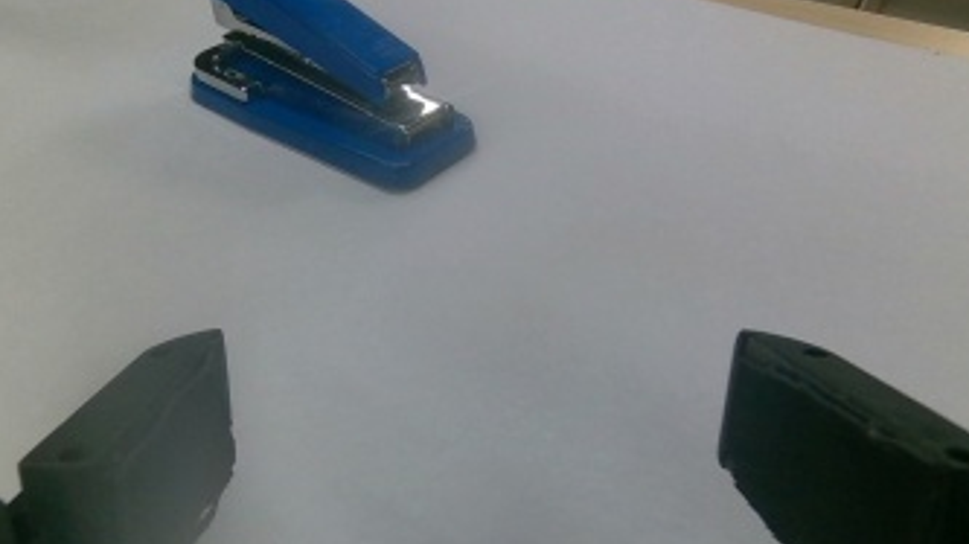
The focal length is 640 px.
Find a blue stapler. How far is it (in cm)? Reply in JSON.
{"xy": [309, 74], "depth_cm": 24.8}
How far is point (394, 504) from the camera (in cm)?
14.5
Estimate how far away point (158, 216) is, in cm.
22.4
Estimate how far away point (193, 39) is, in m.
0.333
